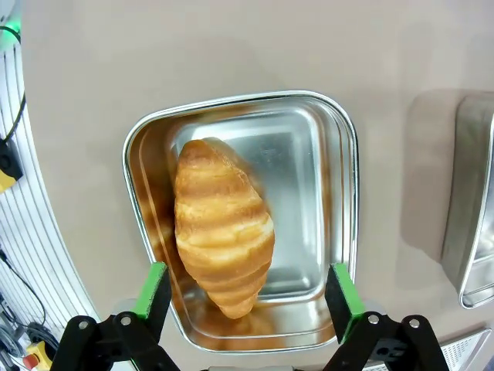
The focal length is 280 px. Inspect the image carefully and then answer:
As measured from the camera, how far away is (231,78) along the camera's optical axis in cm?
18.1

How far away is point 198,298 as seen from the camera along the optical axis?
0.721 feet

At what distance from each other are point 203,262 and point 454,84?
0.761ft

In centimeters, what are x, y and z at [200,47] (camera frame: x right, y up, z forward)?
(-3.2, 9.9, 17.4)

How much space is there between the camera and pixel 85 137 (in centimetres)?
20.1

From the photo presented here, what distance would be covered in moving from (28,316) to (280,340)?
719 millimetres

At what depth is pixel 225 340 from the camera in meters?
0.20

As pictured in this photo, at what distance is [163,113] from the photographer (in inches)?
5.39

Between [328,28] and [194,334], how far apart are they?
0.815 feet

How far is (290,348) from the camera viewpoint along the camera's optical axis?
19.1 centimetres

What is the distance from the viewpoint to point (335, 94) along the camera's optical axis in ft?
0.59

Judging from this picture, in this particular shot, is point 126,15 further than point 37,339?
No

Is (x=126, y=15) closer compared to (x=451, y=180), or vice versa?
(x=126, y=15)

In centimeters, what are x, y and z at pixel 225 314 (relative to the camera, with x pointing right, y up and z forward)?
(-1.8, -10.4, 21.8)

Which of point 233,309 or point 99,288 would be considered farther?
point 99,288

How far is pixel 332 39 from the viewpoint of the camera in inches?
6.50

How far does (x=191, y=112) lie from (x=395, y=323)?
136mm
